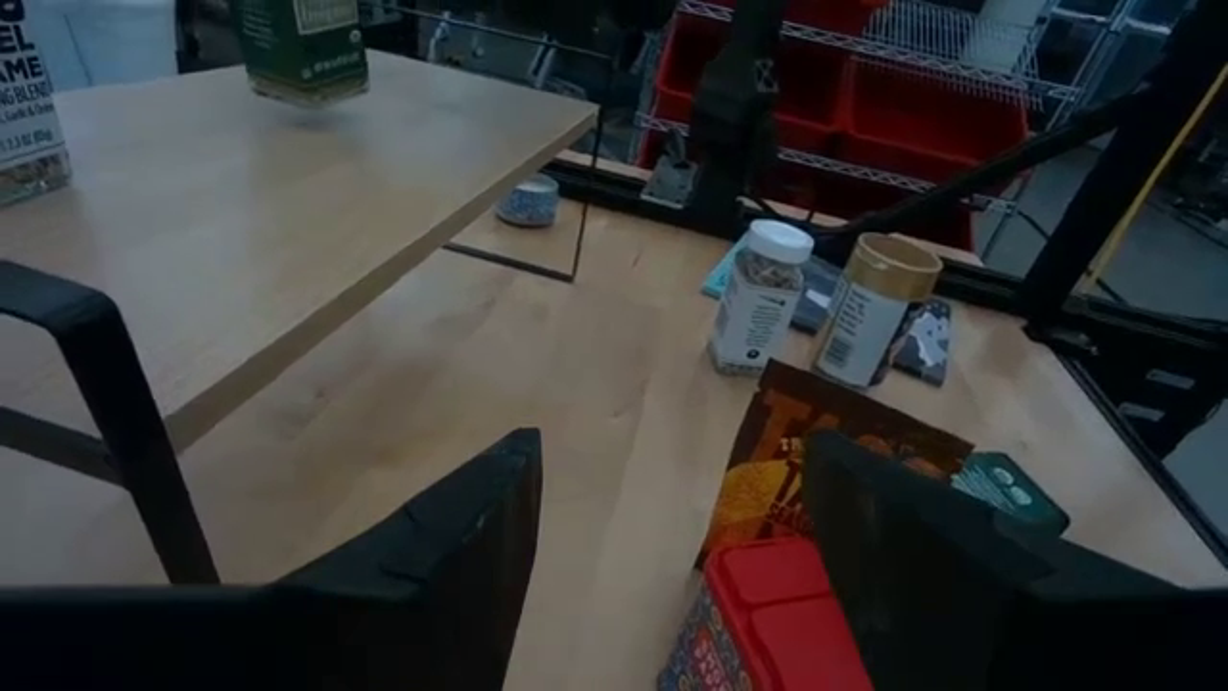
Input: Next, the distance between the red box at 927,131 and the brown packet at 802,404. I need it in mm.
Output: Approximately 1960 mm
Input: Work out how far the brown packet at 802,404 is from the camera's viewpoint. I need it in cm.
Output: Approximately 24.5 cm
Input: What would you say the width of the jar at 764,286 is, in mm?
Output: Approximately 49 mm
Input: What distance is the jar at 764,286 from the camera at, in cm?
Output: Approximately 42.1 cm
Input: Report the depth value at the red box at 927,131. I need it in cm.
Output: Approximately 186.7 cm
